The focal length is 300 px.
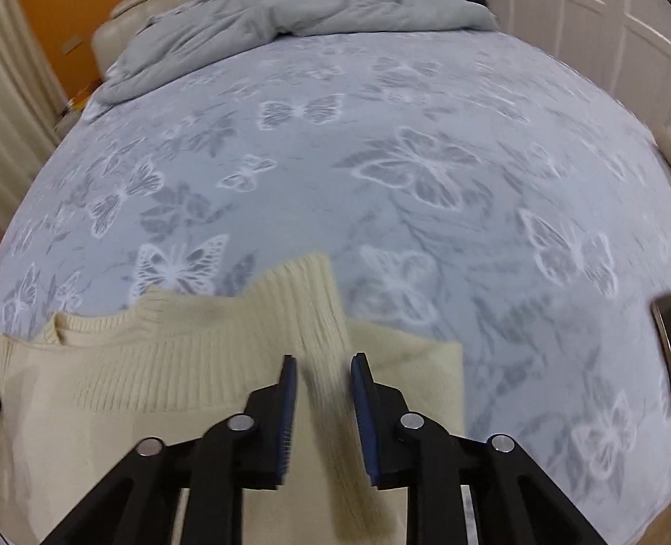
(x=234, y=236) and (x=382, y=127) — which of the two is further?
(x=382, y=127)

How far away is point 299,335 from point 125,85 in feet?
3.32

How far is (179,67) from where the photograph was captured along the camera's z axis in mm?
652

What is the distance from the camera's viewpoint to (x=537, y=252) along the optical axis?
219mm

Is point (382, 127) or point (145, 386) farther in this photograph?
point (382, 127)

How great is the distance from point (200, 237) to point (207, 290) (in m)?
0.07

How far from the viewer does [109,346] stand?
19.4 cm

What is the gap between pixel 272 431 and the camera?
7.2 cm

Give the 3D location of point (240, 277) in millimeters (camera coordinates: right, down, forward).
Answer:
(-78, 4, 240)

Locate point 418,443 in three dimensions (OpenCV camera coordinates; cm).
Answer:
(2.2, 4.3, 6.5)

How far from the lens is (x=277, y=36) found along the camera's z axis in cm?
74.5

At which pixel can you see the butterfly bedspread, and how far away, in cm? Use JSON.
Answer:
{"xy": [417, 182], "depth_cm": 27.5}

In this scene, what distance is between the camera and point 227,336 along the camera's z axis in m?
0.18

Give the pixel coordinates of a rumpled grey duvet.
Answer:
(299,6)

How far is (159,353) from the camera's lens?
182 mm

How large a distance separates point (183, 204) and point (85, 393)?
0.23m

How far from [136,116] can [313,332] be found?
749 mm

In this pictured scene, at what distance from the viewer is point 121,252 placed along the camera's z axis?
281 mm

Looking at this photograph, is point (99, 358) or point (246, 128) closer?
point (99, 358)
